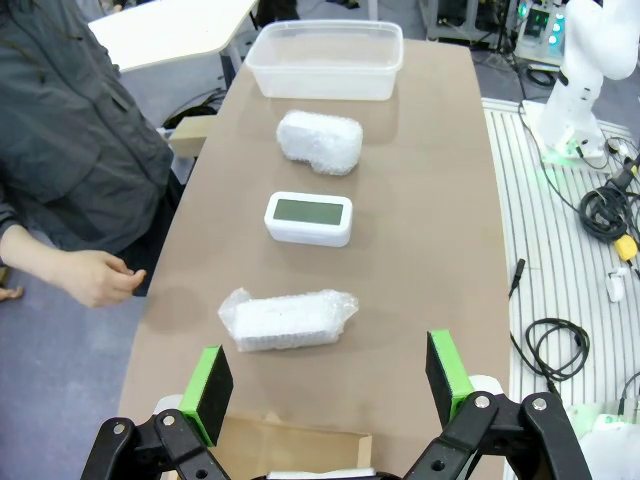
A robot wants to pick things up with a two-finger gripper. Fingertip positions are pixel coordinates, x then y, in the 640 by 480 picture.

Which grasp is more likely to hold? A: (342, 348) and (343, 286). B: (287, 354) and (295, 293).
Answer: B

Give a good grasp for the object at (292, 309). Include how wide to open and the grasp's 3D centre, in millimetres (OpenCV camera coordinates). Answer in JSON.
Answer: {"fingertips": [[284, 293], [291, 354]], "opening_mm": 89, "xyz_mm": [-49, 106, 490]}

